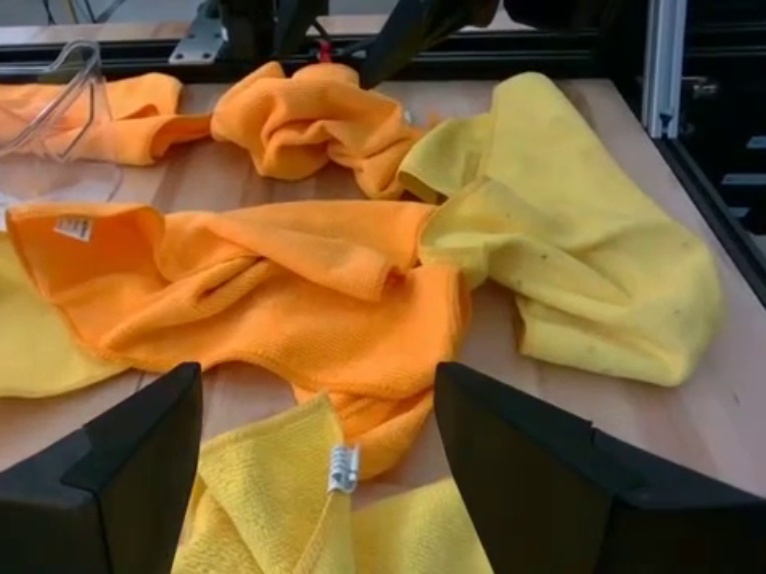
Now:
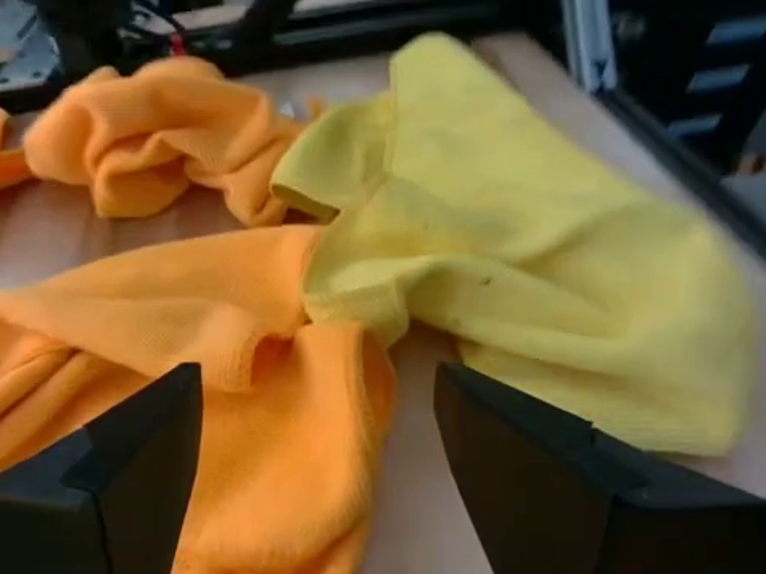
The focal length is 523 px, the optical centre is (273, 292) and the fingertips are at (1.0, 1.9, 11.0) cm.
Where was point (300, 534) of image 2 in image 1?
[405, 380]
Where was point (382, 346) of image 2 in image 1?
[467, 287]
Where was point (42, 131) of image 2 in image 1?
[234, 106]
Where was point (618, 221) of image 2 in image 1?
[645, 235]
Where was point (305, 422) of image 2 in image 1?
[412, 325]
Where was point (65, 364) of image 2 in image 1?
[252, 265]
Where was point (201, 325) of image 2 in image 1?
[349, 255]
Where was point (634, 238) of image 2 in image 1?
[653, 248]
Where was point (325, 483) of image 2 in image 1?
[424, 359]
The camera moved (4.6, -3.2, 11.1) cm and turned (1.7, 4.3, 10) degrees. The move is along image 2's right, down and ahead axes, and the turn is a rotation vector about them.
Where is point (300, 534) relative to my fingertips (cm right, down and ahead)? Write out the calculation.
Same point in image 1: (405, 380)
Lens distortion: small
Corrected for the turn = (405, 380) rotated by (-1.7, -4.3, -10) degrees = (379, 374)
Shift in y = 374 − 534 = -160 px
Pixels from centre = 374 − 292 = 82 px
Depth = (focal length × move down − pixels from centre × move ahead) / shift = (523 × (-3.2) − 82 × 11.1) / (-160) = (-1673.6 − 910.2) / (-160) = -2583.8 / (-160) = 16.1 cm
Right of the camera = (x − centre x) × depth / focal length = (300 − 273) × 16.1 / 523 = 0.8 cm
Down from the camera = (y − centre y) × depth / focal length = (534 − 292) × 16.1 / 523 = 7.4 cm
Offset = (right, down, depth) − fingertips = (0.8, 7.4, 16.1) − (1.0, 1.9, 11.0) = (-0.2, 5.5, 5.1) cm
Between the fingers? no
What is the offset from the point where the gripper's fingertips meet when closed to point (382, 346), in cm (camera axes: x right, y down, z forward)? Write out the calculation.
Same point in image 1: (467, 287)
Lens distortion: small
Corrected for the turn = (467, 287) rotated by (-1.7, -4.3, -10) degrees = (421, 273)
Shift in y = 273 − 346 = -73 px
Pixels from centre = 273 − 292 = -19 px
Depth = (focal length × move down − pixels from centre × move ahead) / shift = (523 × (-3.2) − (-19) × 11.1) / (-73) = (-1673.6 − (-210.9)) / (-73) = -1462.7 / (-73) = 20.0 cm
Right of the camera = (x − centre x) × depth / focal length = (382 − 273) × 20.0 / 523 = 4.2 cm
Down from the camera = (y − centre y) × depth / focal length = (346 − 292) × 20.0 / 523 = 2.1 cm
Offset = (right, down, depth) − fingertips = (4.2, 2.1, 20.0) − (1.0, 1.9, 11.0) = (3.2, 0.2, 9.0) cm
Between the fingers? no
